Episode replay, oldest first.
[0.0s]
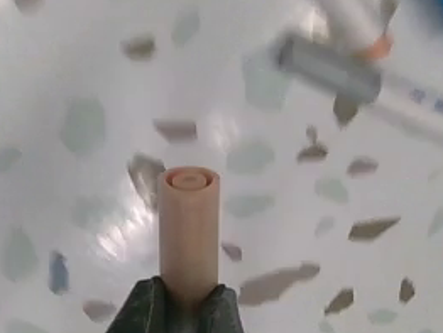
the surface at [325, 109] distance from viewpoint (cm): 21
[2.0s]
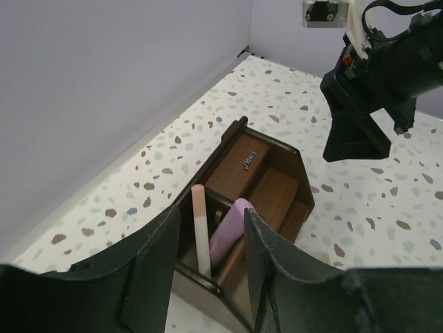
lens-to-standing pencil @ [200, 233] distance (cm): 27
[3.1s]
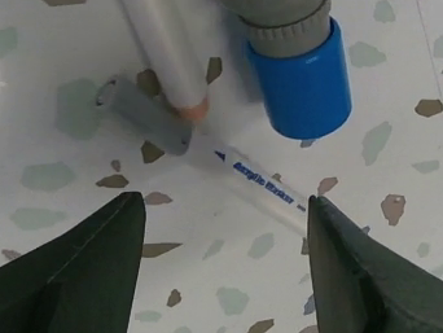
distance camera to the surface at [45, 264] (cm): 9
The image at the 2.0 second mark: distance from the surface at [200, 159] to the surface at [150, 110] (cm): 15
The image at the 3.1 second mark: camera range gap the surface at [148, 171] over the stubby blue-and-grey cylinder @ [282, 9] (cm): 6
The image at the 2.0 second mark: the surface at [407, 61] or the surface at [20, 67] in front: surface at [407, 61]
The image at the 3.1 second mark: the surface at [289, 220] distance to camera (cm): 21
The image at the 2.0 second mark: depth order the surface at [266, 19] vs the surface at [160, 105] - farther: surface at [266, 19]
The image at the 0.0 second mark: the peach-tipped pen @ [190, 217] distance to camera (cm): 13
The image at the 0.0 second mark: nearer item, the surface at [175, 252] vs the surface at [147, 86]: surface at [175, 252]
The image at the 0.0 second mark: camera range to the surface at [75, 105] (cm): 20
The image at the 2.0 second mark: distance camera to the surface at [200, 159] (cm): 48
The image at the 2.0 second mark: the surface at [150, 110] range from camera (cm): 53
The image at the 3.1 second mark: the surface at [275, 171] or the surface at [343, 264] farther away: surface at [275, 171]
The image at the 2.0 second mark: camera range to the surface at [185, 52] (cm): 55
